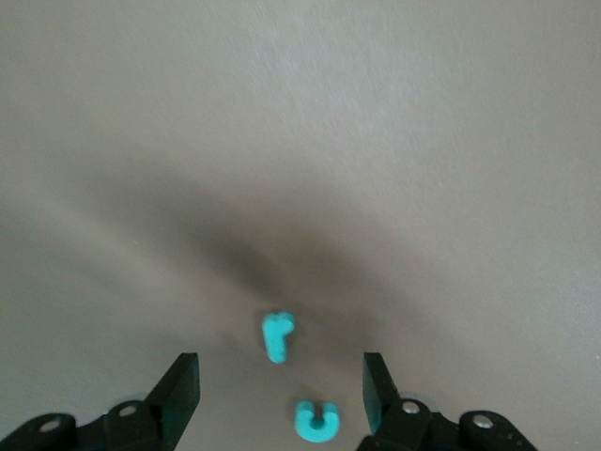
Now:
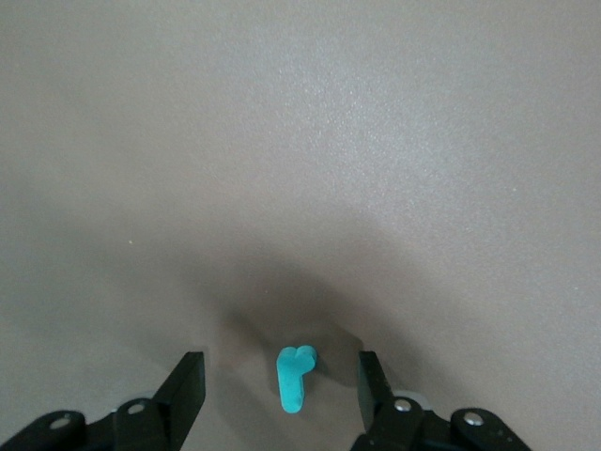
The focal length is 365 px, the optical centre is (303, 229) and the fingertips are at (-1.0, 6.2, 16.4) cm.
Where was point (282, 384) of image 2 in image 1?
[267, 342]
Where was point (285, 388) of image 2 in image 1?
[270, 344]
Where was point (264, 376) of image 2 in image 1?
[251, 335]
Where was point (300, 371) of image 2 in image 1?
[281, 332]
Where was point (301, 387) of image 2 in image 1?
[284, 344]
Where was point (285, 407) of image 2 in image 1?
[271, 358]
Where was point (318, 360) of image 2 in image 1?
[296, 323]
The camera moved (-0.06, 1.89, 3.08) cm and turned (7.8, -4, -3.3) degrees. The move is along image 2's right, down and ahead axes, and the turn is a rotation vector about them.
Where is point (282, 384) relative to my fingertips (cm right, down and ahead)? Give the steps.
Same point in image 1: (267, 342)
Lens distortion: small, but the parallax is too slight for a reliable depth
Depth by eye ≈ 14.5 cm
Right of the camera = (x - centre x) · depth / focal length = (282 - 303) · 14.5 / 365 = -0.8 cm
Down from the camera = (y - centre y) · depth / focal length = (384 - 229) · 14.5 / 365 = 6.2 cm
Offset = (right, down, depth) - fingertips = (-0.8, 6.2, 14.5) - (-1.0, 6.2, 16.4) = (0.2, 0.0, -1.9) cm
Would closing now pinch that exact spot? yes
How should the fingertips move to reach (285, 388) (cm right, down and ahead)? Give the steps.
Same point in image 1: (270, 344)
Lens distortion: small
Without the rotation = (270, 344) rotated by (-7.8, 4, 3.3) degrees = (286, 399)
Disparity in y = 399 - 388 = 11 px
Pixels from centre = 399 - 229 = 170 px
Depth = (focal length · move down - pixels from centre · move ahead) / disparity = (365 · 1.89 - 170 · 3.08) / 11 = (689.85 - 523.6) / 11 = 166.25 / 11 = 15.1 cm
Right of the camera = (x - centre x) · depth / focal length = (285 - 303) · 15.1 / 365 = -0.7 cm
Down from the camera = (y - centre y) · depth / focal length = (388 - 229) · 15.1 / 365 = 6.6 cm
Offset = (right, down, depth) - fingertips = (-0.7, 6.6, 15.1) - (-1.0, 6.2, 16.4) = (0.3, 0.4, -1.3) cm
Would closing now pinch that exact spot? yes
